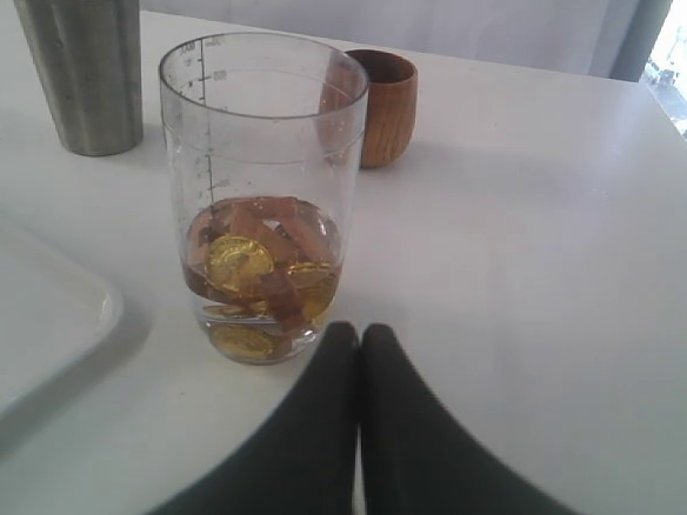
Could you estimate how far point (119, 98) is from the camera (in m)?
0.434

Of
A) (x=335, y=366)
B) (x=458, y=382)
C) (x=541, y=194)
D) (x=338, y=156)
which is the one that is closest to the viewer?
(x=335, y=366)

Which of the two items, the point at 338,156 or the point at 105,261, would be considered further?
the point at 105,261

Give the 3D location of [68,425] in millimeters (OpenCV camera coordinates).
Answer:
(-128, 78, 280)

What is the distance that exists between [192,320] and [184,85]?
0.470 ft

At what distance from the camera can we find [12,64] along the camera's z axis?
563 mm

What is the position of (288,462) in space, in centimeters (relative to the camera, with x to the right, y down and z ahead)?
(-0.6, 2.4, 7.1)

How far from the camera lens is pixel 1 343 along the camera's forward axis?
0.310 metres

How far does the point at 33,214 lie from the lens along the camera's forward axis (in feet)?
1.295

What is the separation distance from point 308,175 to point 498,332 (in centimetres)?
17.7

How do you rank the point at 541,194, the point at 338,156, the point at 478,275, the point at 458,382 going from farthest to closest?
1. the point at 541,194
2. the point at 478,275
3. the point at 458,382
4. the point at 338,156

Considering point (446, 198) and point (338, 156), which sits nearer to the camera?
point (338, 156)

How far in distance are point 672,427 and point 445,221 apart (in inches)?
7.64

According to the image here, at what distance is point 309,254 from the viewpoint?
0.266 metres

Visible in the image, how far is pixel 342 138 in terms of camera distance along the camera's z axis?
232 millimetres

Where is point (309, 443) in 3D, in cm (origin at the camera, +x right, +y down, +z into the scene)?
(-0.4, 2.4, 7.5)

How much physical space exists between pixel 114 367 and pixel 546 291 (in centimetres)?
26.6

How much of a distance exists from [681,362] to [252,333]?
0.830 feet

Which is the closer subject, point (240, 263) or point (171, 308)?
point (240, 263)

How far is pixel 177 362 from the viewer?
12.29 inches

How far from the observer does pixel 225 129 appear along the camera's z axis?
20.7 centimetres

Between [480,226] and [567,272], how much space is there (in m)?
0.070

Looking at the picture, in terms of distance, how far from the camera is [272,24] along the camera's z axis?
735 mm
